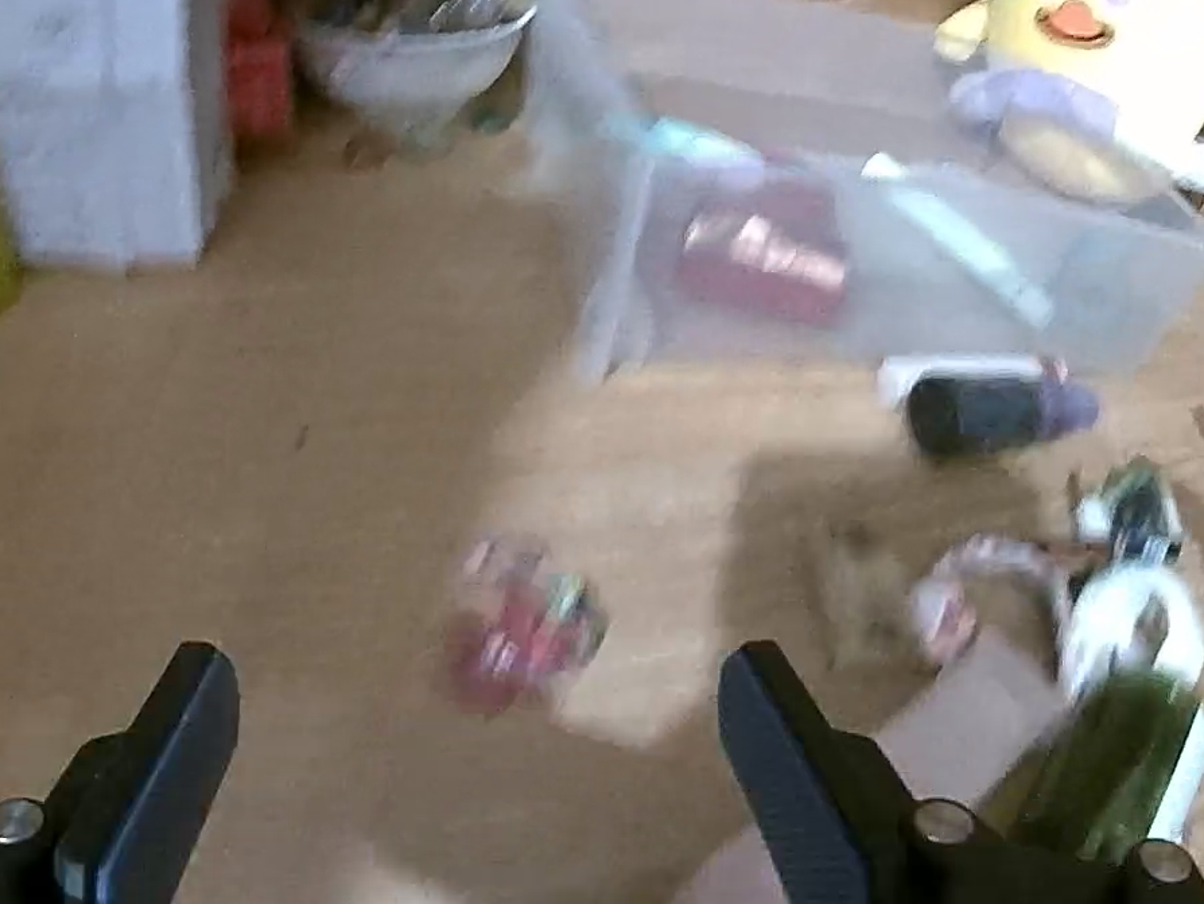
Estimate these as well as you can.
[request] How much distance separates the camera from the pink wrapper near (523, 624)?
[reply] Its depth is about 18.9 cm.
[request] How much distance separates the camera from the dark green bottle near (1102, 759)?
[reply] Its depth is about 13.1 cm.
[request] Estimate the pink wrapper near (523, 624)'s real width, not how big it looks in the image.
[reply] 3.5 cm, roughly.
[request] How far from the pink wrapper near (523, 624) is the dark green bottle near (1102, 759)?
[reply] About 13.9 cm apart.
